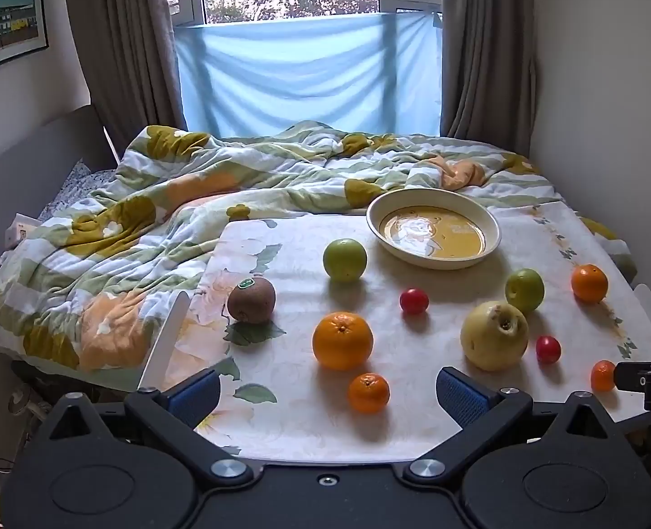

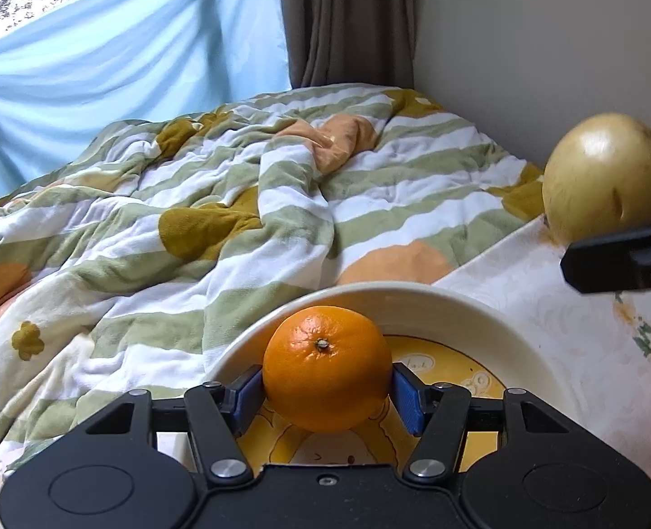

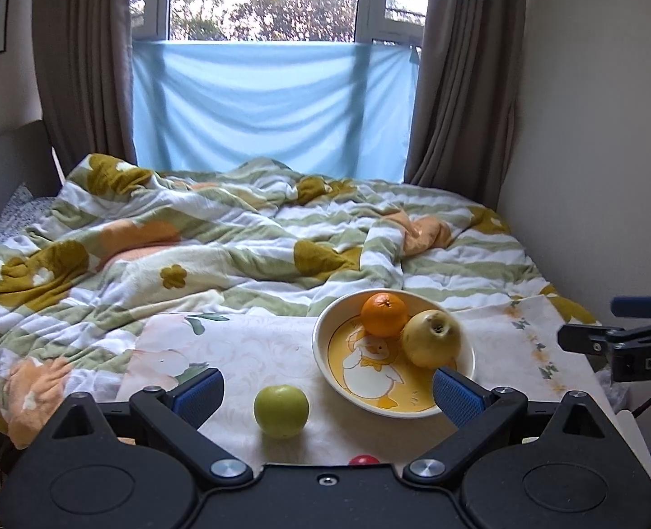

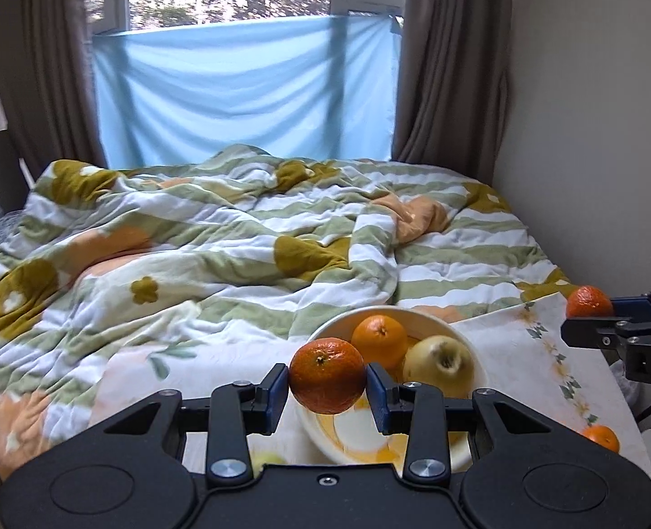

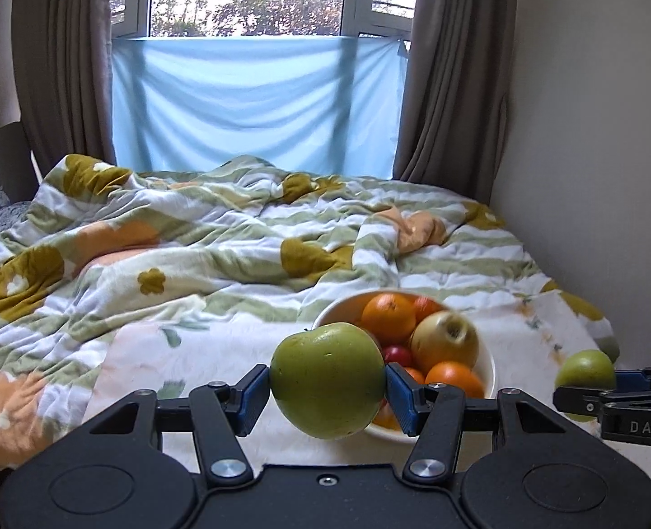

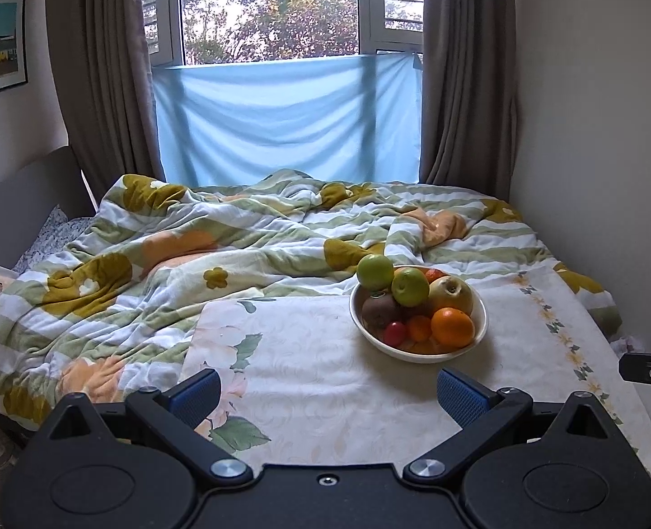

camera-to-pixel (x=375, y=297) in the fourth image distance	610 mm
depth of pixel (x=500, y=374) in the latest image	378 mm
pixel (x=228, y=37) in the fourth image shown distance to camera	1092 mm
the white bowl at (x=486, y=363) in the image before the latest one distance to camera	313 mm
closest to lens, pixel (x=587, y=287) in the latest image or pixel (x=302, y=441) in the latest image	Pixel (x=302, y=441) in the latest image
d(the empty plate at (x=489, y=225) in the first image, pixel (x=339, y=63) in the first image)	1330 mm
